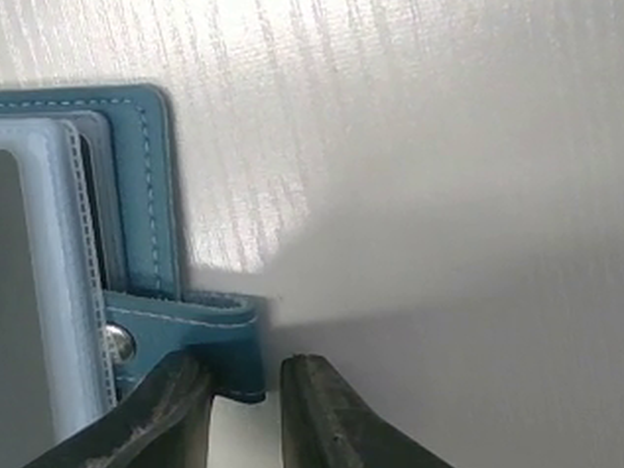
Q: What depth does the camera see the surface at (203, 352) at?
A: 5.7 inches
Q: What depth does the camera see the surface at (213, 252) at?
A: 5.8 inches
Q: What depth does the camera see the surface at (339, 10) at?
A: 5.1 inches
Q: What depth does the camera see the surface at (254, 93) at?
A: 5.4 inches
Q: What depth does the camera see the surface at (621, 32) at?
A: 4.7 inches
Q: What depth does the camera see the surface at (439, 126) at?
A: 5.2 inches
